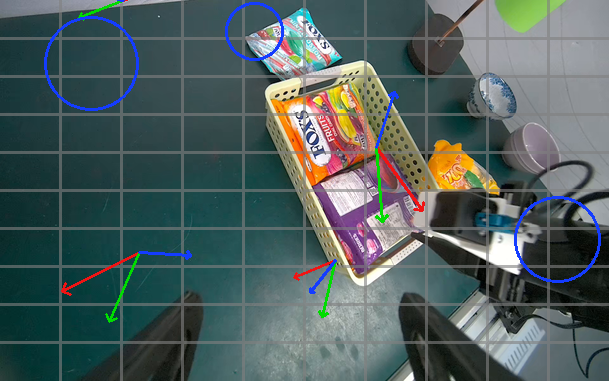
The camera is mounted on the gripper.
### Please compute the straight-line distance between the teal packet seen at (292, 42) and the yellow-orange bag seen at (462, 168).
0.402 metres

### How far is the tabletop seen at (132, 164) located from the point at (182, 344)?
0.314 metres

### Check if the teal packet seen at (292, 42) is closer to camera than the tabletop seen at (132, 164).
no

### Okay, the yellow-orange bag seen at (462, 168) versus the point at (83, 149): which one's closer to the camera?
the point at (83, 149)

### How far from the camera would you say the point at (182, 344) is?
0.084 metres

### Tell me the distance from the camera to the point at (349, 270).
0.275 metres

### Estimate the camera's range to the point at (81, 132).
0.304 metres

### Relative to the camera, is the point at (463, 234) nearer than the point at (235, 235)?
yes

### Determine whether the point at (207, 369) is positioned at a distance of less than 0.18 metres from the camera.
no

